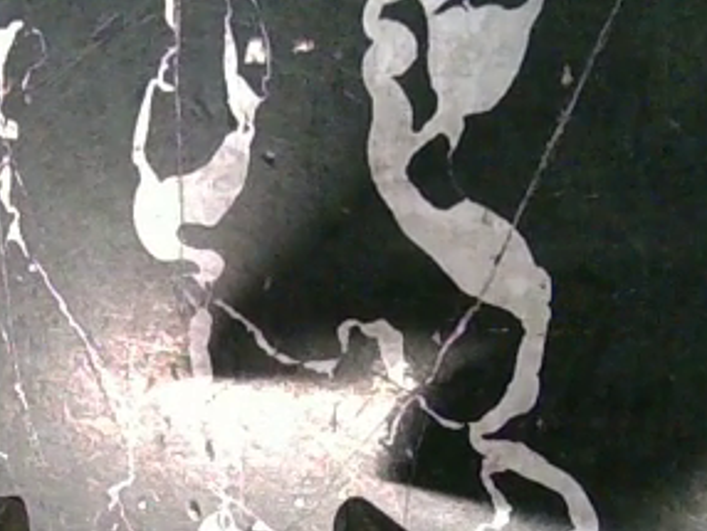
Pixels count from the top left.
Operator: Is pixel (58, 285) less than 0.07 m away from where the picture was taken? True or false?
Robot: False.
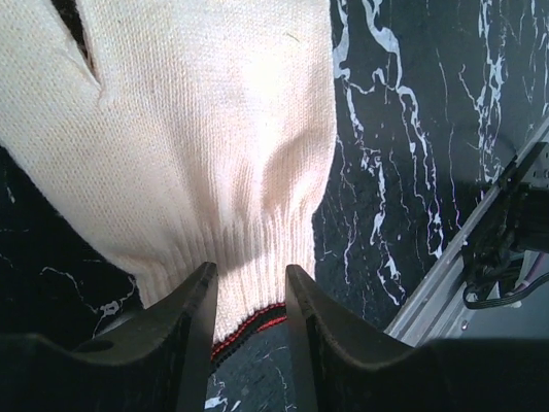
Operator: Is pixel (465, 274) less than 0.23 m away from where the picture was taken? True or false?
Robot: False.
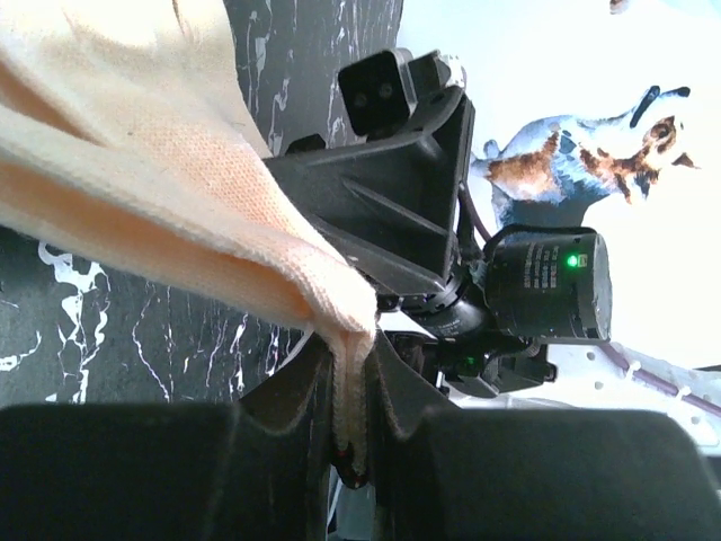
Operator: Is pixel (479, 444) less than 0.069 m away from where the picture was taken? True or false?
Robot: True.
